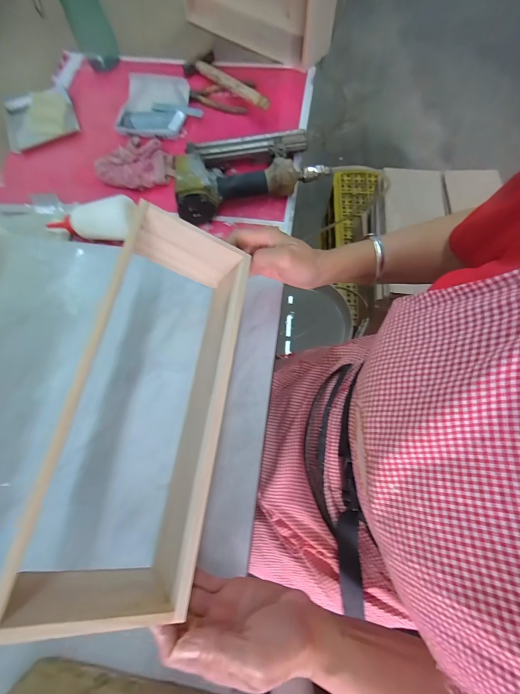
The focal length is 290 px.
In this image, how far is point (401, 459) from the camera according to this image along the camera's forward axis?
0.648 ft

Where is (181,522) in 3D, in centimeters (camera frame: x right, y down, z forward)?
(-8.0, 18.0, 29.8)

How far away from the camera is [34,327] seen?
1.417 feet

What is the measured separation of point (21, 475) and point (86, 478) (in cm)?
9.3

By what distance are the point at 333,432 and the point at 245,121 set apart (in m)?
0.609

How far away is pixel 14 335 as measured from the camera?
1.397ft

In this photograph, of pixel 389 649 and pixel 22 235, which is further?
pixel 22 235

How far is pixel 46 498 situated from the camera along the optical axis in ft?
1.126

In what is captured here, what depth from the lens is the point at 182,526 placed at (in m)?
0.295

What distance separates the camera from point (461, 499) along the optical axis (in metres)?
0.173

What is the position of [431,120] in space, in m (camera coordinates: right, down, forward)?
(0.893, -1.173, 1.528)

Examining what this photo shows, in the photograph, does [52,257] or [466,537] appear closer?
[466,537]

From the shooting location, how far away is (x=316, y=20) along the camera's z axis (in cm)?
55.5

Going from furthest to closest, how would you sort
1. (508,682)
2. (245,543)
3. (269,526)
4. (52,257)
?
(52,257)
(269,526)
(245,543)
(508,682)

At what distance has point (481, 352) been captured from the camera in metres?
0.176

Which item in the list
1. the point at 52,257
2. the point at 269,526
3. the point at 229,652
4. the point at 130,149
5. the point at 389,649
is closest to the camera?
the point at 229,652

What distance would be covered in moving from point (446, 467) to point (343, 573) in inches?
9.22

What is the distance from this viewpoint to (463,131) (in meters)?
1.537

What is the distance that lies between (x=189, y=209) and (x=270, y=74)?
42.4cm

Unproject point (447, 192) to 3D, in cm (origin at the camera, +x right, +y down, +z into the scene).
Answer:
(45.3, -37.2, 71.0)

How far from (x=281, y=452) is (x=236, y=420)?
8.6cm

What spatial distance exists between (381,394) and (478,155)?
207.5 cm

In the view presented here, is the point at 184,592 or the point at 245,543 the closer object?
the point at 184,592
